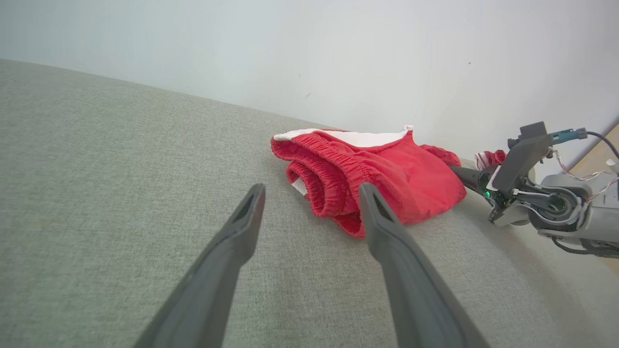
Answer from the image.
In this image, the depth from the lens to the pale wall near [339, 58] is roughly 49 cm.
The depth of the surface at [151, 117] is 24 cm.
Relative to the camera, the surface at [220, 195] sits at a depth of 18 cm.
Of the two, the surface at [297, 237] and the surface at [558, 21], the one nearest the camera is the surface at [297, 237].
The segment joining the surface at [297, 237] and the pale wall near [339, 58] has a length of 42 cm.
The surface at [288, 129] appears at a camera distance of 32 cm.
